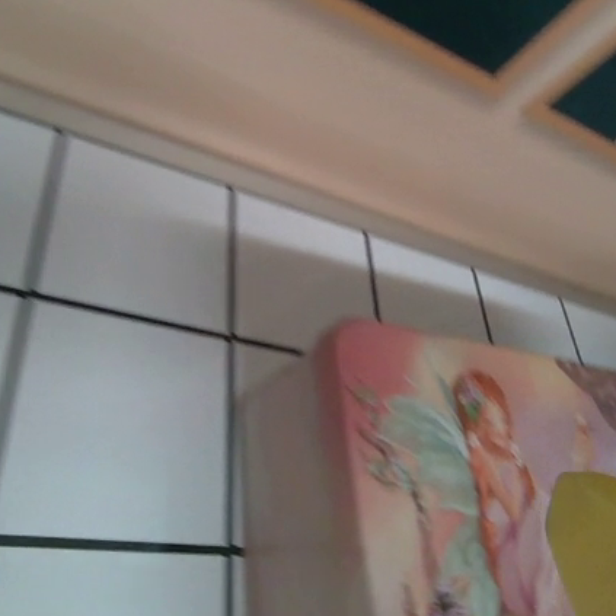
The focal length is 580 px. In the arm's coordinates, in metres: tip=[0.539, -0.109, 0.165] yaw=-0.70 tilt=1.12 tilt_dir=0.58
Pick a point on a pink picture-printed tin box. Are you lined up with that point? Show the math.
Pink picture-printed tin box: pixel (408, 452)
Where the gripper would land if it went straight down: (49, 586)
Gap right in the image ~ 0.099 m
Gap up in the image ~ 0.041 m
Image right, in the arm's axes = (cos(yaw), sin(yaw)) = (cos(-0.70), sin(-0.70)) = (0.765, -0.644)
Image up, in the arm's axes = (-sin(yaw), cos(yaw)) = (0.644, 0.765)
Move = gap right * image right + gap up * image up = 0.099 * (0.765, -0.644) + 0.041 * (0.644, 0.765) = (0.102, -0.032) m
New position = tip + move = (0.539, -0.109) + (0.102, -0.032) = (0.641, -0.141) m
Distance to move = sqrt(0.102**2 + (-0.032)**2) = 0.107 m
Lined up (within 0.02 m)? 0.107 >= 0.02, so no
